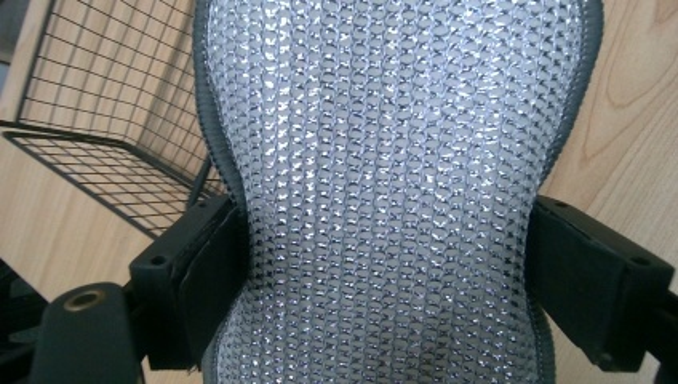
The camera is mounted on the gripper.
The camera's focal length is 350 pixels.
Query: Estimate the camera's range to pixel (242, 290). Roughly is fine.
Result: 9 cm
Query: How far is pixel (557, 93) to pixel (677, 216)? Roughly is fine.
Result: 14 cm
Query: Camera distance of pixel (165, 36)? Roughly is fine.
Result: 27 cm
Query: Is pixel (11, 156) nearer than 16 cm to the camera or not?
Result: no
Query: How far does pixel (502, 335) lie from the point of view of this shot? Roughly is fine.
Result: 9 cm
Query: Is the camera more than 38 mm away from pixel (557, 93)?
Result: yes
